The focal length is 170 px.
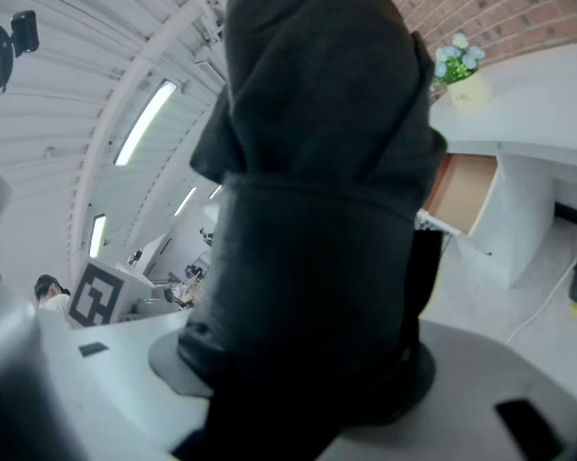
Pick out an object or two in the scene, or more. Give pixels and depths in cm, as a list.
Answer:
- umbrella (311, 209): 7.3 cm

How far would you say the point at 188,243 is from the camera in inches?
221.51

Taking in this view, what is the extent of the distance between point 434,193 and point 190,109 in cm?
342.5

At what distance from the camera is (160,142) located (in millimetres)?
2273

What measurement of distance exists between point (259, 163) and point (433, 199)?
738 mm

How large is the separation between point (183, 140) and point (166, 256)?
4.708 m

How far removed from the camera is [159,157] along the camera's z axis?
99.86 inches

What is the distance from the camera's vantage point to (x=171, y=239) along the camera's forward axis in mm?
5584

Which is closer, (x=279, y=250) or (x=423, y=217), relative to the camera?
(x=279, y=250)

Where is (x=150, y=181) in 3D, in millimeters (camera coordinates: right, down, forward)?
(-2867, -963, 2814)

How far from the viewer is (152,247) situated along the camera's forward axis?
16.991 feet

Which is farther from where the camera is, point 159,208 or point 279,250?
point 159,208

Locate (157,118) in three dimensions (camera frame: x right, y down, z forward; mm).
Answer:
(-1954, -1615, 1780)

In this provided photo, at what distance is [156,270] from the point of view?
5.541m

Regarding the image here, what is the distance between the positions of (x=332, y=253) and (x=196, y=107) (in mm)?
3494

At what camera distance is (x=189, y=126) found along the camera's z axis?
2.575 m

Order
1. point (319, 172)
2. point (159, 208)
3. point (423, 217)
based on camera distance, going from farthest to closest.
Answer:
point (159, 208) > point (423, 217) > point (319, 172)

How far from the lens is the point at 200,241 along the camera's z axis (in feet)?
18.603
